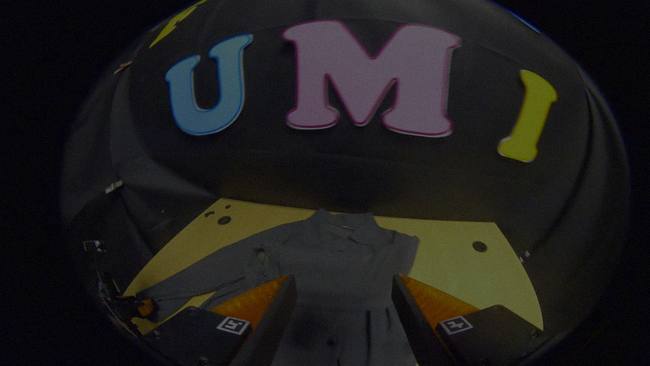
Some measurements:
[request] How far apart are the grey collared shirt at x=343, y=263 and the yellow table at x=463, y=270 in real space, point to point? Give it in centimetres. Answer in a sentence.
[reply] The estimated distance from the yellow table at x=463, y=270 to the grey collared shirt at x=343, y=263 is 31.7 centimetres.
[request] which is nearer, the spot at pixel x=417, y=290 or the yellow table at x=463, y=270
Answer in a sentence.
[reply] Comparing the spot at pixel x=417, y=290 with the yellow table at x=463, y=270, the nearer to the camera is the spot at pixel x=417, y=290.
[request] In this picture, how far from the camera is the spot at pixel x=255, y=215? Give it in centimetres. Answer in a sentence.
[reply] From the lens, the spot at pixel x=255, y=215 is about 61.6 centimetres away.
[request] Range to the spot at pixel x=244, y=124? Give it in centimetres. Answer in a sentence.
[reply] Looking through the camera, the spot at pixel x=244, y=124 is about 43.6 centimetres away.
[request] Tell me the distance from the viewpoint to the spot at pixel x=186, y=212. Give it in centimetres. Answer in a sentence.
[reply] The estimated depth of the spot at pixel x=186, y=212 from the camera is 63.6 centimetres.
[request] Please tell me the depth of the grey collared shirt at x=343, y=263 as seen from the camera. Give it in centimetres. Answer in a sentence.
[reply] As far as I can tell, the grey collared shirt at x=343, y=263 is 39.7 centimetres from the camera.
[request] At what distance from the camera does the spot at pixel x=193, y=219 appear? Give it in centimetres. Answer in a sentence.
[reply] The camera is separated from the spot at pixel x=193, y=219 by 59.9 centimetres.
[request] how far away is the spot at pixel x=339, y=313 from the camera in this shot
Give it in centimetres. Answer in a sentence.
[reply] Looking through the camera, the spot at pixel x=339, y=313 is about 28.6 centimetres away.
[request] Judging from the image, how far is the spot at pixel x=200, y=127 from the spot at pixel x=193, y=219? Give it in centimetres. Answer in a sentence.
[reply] Measured point to point, the spot at pixel x=200, y=127 and the spot at pixel x=193, y=219 are 39.3 centimetres apart.
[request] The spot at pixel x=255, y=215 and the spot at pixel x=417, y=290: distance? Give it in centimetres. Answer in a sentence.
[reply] The vector from the spot at pixel x=255, y=215 to the spot at pixel x=417, y=290 has a length of 59.8 centimetres.
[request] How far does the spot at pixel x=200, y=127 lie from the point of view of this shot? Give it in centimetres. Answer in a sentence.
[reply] The spot at pixel x=200, y=127 lies at roughly 45.1 centimetres from the camera.
